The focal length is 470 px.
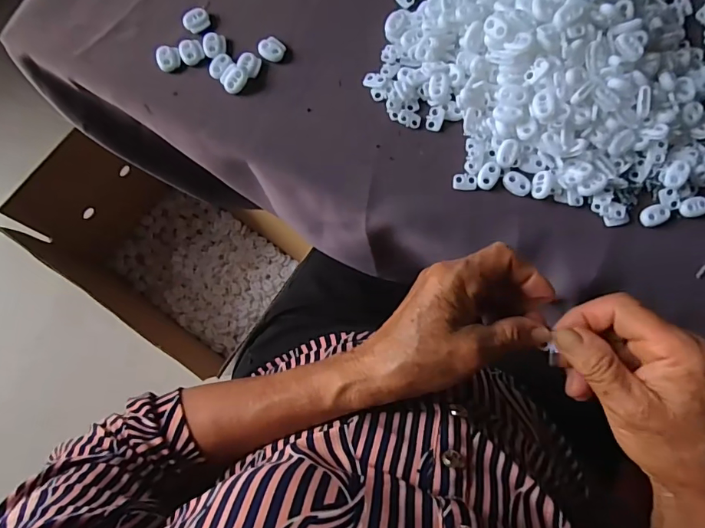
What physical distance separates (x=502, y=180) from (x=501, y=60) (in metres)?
0.090

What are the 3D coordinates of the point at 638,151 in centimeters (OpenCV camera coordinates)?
(22.0, -8.7, 38.0)

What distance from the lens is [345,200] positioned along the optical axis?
0.375m

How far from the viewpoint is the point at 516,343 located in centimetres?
27.4

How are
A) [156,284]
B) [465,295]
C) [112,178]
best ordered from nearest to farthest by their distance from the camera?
[465,295], [112,178], [156,284]

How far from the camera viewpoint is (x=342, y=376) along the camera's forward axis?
0.899 feet

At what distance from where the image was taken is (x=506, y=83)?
37.1 centimetres

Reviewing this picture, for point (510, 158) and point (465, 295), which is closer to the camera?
point (465, 295)

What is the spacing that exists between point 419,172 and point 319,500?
259 mm

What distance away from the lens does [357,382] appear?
268 mm

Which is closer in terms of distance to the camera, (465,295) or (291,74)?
(465,295)

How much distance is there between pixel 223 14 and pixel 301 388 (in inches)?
12.58

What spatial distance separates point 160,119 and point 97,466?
264mm

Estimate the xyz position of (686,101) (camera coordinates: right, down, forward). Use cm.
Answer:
(25.2, -12.3, 37.5)

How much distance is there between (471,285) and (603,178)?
0.182 m

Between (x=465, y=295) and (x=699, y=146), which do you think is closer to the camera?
(x=465, y=295)

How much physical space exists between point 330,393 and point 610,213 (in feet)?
0.865

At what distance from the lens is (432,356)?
25.9 cm

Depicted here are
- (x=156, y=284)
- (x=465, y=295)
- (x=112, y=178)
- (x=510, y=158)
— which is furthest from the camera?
(x=156, y=284)

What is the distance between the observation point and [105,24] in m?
0.387

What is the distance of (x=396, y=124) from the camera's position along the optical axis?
1.268ft

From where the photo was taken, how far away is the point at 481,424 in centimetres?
30.0

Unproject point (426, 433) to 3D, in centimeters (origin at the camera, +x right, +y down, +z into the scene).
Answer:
(4.3, 10.1, 27.9)
